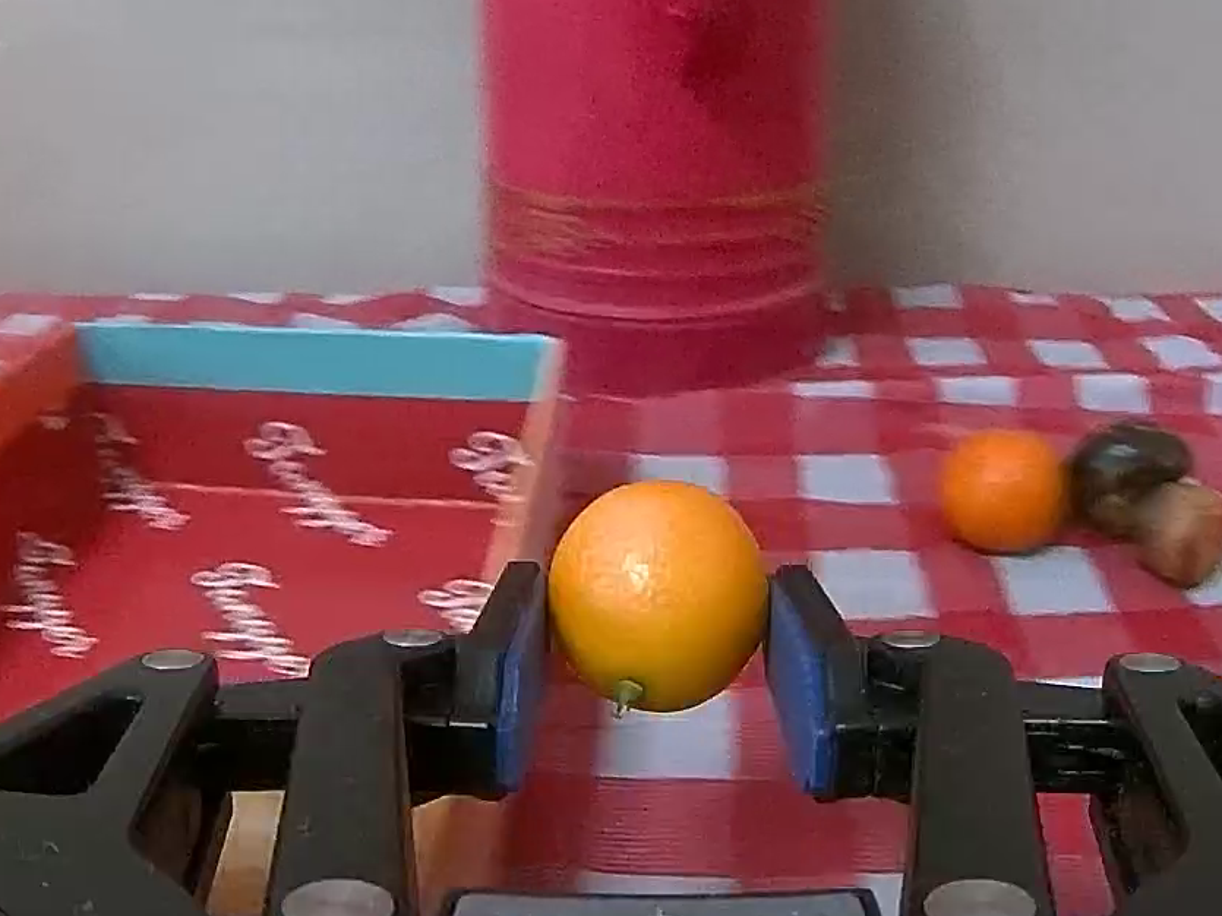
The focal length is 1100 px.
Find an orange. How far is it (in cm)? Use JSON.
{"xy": [656, 583], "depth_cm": 13.8}
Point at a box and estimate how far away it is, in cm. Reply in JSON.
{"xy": [249, 496], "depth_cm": 34.7}
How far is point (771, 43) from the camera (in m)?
0.395
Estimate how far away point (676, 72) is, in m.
0.385
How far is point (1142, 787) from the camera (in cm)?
8.0
